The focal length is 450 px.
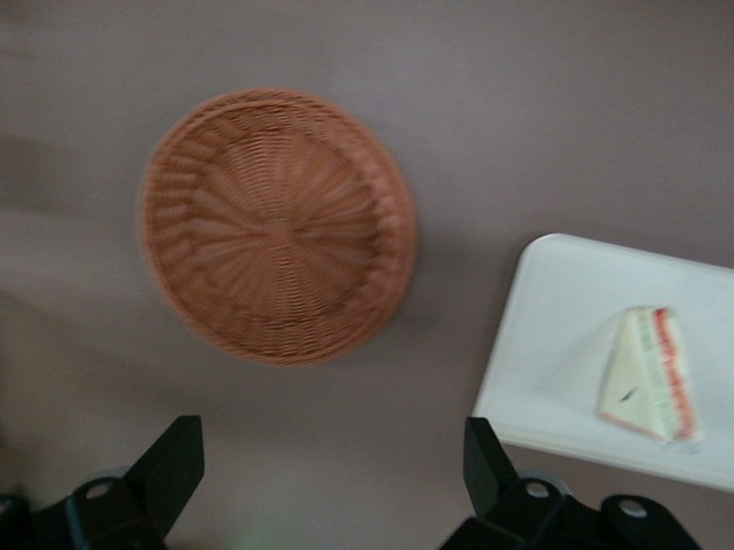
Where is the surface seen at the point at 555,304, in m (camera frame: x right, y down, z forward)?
(0.214, 0.027, 0.512)

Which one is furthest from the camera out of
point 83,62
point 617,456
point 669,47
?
point 617,456

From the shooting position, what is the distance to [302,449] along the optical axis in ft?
1.954

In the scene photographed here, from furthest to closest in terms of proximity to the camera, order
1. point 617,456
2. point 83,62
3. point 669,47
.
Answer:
point 617,456
point 83,62
point 669,47

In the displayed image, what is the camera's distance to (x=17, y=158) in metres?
0.521

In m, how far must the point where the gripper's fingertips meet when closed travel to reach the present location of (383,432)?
0.441

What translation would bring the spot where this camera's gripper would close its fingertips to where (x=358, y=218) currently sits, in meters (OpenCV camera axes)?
(-0.001, -0.122, 0.331)

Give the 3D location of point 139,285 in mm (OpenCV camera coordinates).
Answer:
(-287, 6, 551)

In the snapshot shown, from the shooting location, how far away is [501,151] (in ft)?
1.557

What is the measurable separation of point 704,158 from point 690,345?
0.210 metres

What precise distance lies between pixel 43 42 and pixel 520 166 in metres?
0.536

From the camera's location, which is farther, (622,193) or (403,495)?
(403,495)

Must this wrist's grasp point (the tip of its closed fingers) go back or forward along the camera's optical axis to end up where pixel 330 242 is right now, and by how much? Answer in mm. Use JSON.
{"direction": "forward", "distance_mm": 342}

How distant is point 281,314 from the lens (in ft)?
1.744

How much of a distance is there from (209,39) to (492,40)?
296mm

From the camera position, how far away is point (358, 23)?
45.3cm

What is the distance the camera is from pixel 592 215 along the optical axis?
1.589 ft

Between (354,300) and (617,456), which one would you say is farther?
(617,456)

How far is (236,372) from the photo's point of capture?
1.879 feet

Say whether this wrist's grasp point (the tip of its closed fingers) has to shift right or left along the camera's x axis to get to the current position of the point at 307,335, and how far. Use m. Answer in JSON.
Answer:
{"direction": "left", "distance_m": 0.060}

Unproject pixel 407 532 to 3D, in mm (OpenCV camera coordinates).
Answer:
(52, 351, 618)

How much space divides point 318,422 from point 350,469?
8.2 centimetres

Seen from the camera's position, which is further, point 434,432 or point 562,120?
point 434,432

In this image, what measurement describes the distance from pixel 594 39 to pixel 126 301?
1.986 feet

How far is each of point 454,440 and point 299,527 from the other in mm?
262

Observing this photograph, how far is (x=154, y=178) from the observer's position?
45.7 cm

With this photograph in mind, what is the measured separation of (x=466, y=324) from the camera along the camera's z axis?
1.738 feet
